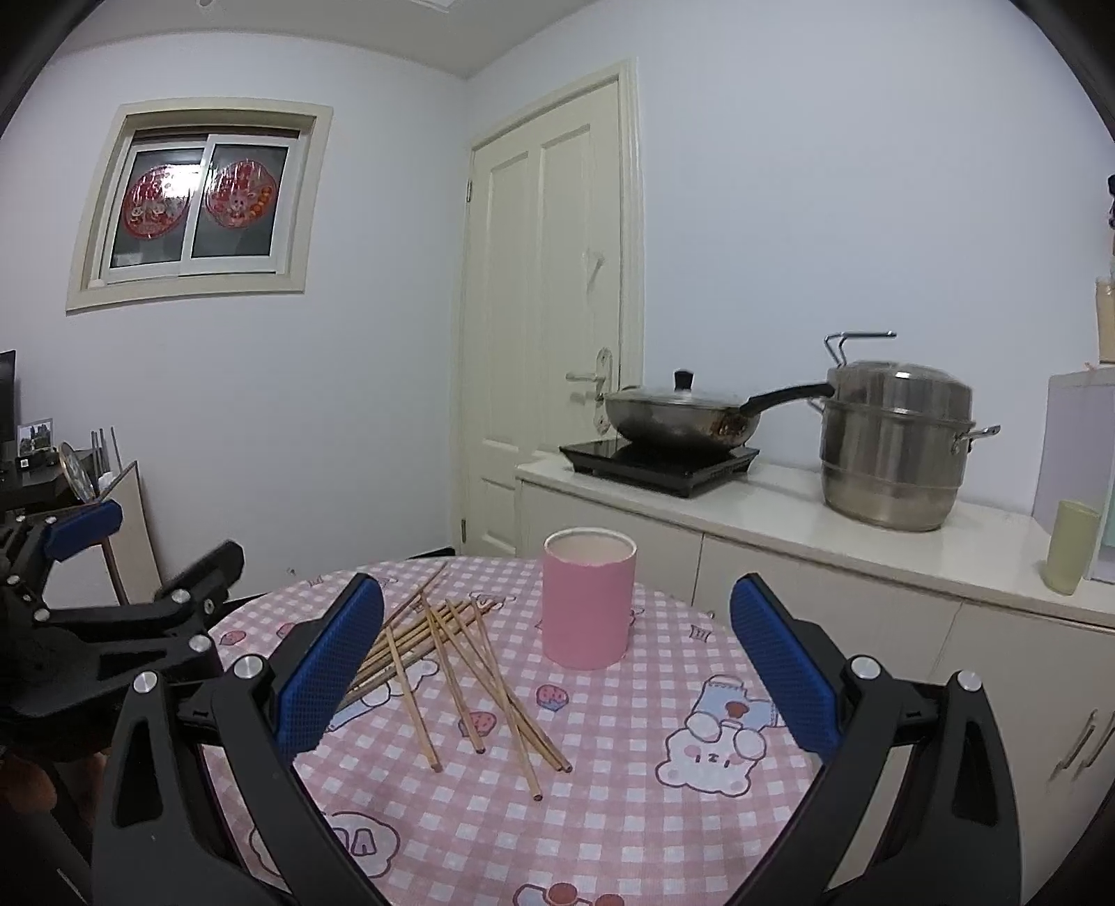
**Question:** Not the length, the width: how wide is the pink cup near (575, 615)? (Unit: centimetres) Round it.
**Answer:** approximately 7 cm

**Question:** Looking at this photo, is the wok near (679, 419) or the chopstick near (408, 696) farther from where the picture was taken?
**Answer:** the wok

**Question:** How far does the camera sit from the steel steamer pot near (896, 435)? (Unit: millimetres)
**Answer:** approximately 459 mm

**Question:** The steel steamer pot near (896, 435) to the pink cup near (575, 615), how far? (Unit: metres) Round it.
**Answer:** approximately 0.50 m

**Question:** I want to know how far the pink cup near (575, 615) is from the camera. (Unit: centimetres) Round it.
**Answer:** approximately 34 cm

